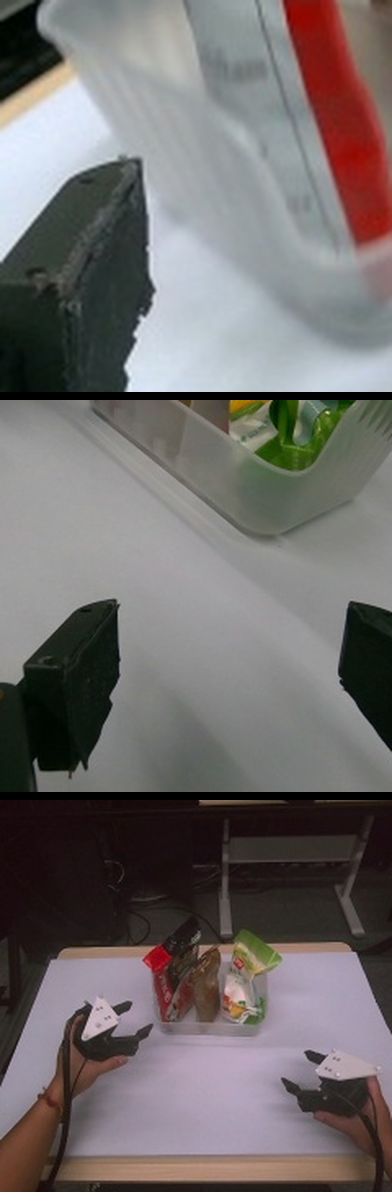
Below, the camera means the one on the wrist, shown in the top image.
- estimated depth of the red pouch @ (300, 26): 130 millimeters
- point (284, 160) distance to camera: 154 millimeters
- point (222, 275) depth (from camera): 242 millimeters
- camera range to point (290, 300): 220 millimeters
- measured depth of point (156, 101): 188 millimeters
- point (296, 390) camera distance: 201 millimeters
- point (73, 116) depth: 351 millimeters
